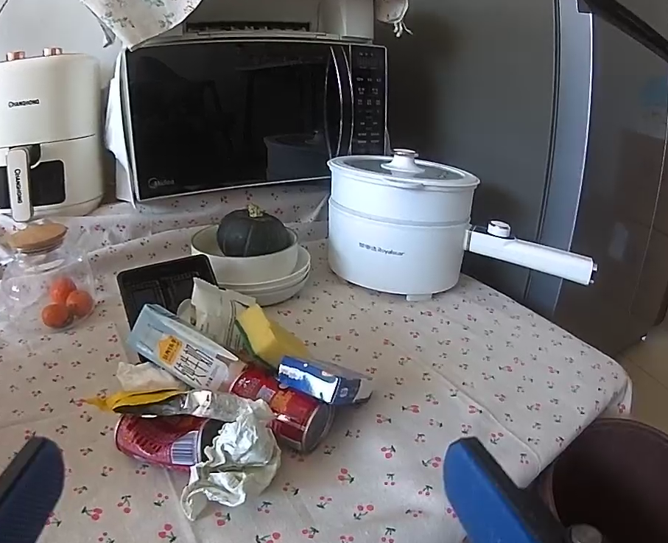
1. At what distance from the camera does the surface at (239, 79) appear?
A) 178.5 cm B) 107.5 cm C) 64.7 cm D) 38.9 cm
C
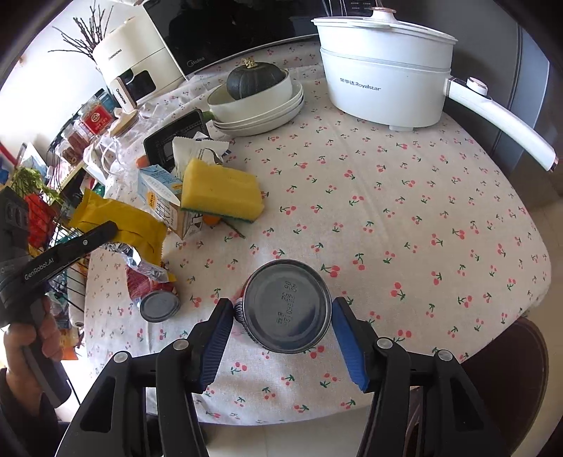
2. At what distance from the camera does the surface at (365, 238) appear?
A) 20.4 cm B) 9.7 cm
A
